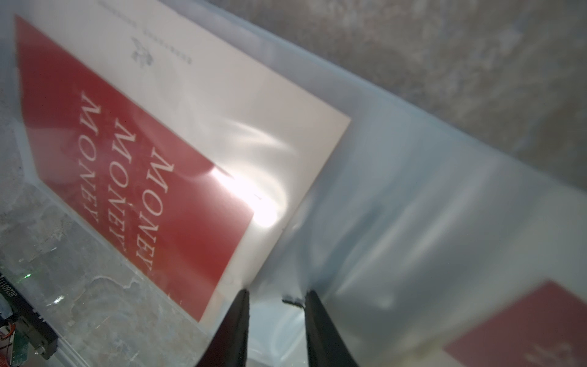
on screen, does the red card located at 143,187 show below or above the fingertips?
above
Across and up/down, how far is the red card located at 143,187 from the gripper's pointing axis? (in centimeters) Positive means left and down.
7.1, -3.9
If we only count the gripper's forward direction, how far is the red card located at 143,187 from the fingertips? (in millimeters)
30
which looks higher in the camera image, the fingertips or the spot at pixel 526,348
the fingertips
